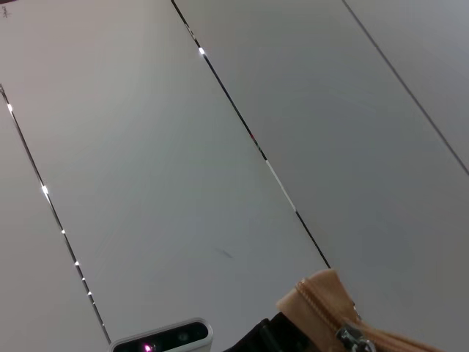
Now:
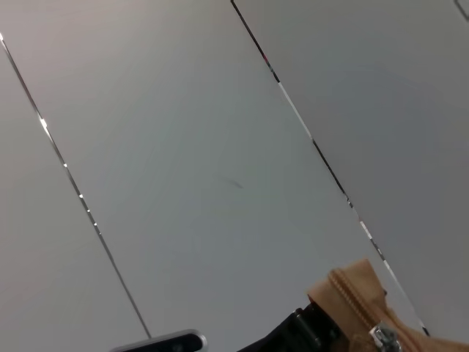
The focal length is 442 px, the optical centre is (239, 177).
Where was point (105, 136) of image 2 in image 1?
[103, 205]
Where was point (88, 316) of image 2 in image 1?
out of view
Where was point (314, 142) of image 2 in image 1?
[297, 213]
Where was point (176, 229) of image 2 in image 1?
[165, 295]
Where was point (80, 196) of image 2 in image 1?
[76, 263]
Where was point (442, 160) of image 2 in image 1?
[412, 231]
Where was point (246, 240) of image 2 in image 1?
[233, 307]
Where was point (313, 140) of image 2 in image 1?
[296, 212]
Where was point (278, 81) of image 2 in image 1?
[265, 159]
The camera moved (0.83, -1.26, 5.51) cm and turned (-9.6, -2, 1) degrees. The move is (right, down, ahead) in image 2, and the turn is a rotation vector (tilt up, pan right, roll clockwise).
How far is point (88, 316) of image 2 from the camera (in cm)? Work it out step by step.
Match in image 1: out of view, so can't triangulate
Depth: about 67.9 cm
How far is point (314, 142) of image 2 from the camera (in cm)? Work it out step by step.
Match in image 1: (297, 213)
Lens distortion: small
Corrected for the turn = (297, 213) rotated by (9.6, 2, -1) degrees = (313, 138)
Shift in y = 138 - 142 = -4 px, too small to triangulate
Depth: about 80.8 cm
